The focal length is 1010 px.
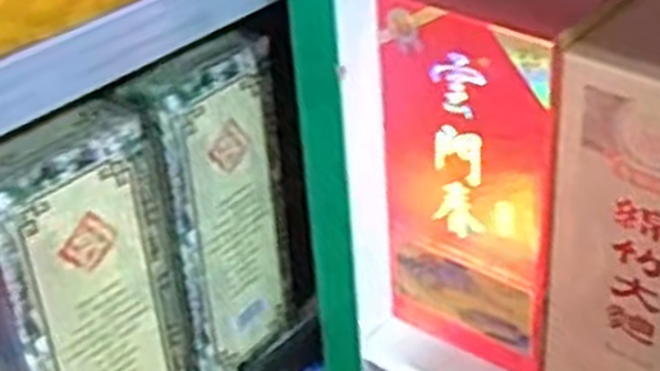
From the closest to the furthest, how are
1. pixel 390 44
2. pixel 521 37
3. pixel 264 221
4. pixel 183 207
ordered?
1. pixel 521 37
2. pixel 390 44
3. pixel 183 207
4. pixel 264 221

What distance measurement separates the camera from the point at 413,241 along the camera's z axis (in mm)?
740

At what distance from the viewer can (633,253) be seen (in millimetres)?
623

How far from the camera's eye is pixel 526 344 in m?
0.717

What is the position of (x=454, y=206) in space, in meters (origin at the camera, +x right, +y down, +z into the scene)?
(0.086, 0.015, 0.696)

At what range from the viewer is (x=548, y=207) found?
649mm

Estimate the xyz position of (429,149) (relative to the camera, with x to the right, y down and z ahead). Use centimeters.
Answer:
(6.8, -2.5, 68.7)

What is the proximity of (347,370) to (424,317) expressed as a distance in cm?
7.5

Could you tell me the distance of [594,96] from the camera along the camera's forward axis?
0.589 m

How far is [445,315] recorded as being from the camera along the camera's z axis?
755 millimetres

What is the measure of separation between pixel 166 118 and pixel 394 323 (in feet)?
0.782

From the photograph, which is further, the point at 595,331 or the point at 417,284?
the point at 417,284

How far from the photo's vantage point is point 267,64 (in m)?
0.763

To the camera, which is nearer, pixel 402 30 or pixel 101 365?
pixel 402 30

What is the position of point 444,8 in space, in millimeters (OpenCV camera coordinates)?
(72, -111, 630)

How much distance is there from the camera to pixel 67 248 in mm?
656

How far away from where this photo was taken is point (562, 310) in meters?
0.686

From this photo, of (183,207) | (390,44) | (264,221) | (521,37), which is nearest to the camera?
(521,37)

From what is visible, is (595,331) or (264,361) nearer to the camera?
(595,331)

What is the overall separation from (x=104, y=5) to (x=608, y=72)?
0.306 metres

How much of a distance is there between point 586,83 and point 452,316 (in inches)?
9.35

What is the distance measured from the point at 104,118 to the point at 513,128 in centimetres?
26.2

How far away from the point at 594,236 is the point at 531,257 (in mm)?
55
